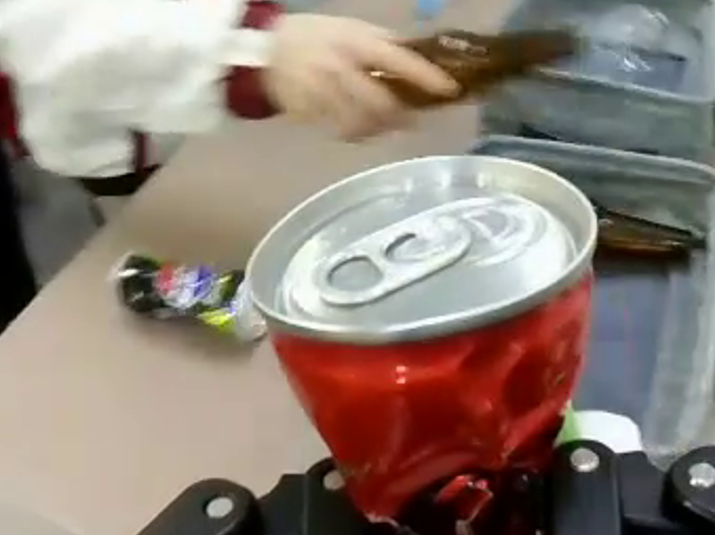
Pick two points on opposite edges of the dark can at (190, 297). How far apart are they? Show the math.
Actual size ~ 4.2 cm
Edges: (185, 318), (198, 267)
Size in pixels = sqrt((198 - 185)**2 + (318 - 267)**2) = 53 px
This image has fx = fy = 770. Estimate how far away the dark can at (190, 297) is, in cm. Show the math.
Depth = focal length * actual size / size in pixels = 770 * 4.2 / 53 = 61.0 cm
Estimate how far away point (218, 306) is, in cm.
56.8
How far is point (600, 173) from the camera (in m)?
0.602
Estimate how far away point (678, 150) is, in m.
0.617
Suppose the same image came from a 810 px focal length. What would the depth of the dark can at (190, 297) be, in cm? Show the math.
Depth = focal length * actual size / size in pixels = 810 * 4.2 / 53 = 64.2 cm
